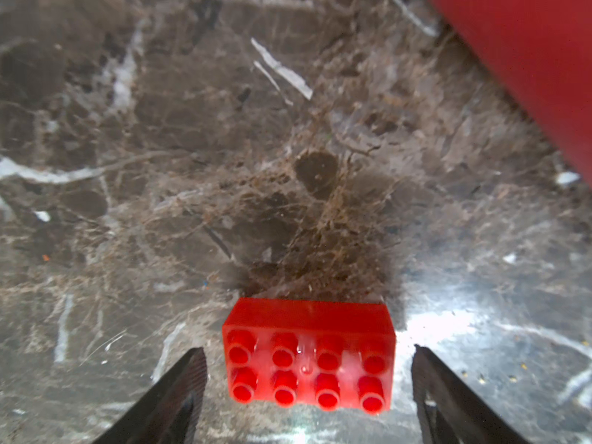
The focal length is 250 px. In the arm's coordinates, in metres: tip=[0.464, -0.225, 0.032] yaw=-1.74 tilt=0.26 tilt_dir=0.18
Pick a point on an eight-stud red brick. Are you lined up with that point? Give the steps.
Eight-stud red brick: pixel (310, 361)
Where the gripper would land: (308, 363)
Offset right in the image ≈ 0.000 m
Offset up in the image ≈ 0.004 m
Image right, in the arm's axes = (cos(yaw), sin(yaw)) = (cos(-1.74), sin(-1.74)) = (-0.168, -0.986)
Image up, in the arm's axes = (-sin(yaw), cos(yaw)) = (0.986, -0.168)
Move = offset right × image right + offset up × image up = 0.000 × (-0.168, -0.986) + 0.004 × (0.986, -0.168) = (0.004, -0.001) m
New position = tip + move = (0.464, -0.225) + (0.004, -0.001) = (0.468, -0.226) m
Distance to move = √(0.004² + (-0.001)²) = 0.004 m
Lined up (within 0.02 m)? 0.004 < 0.02, so yes
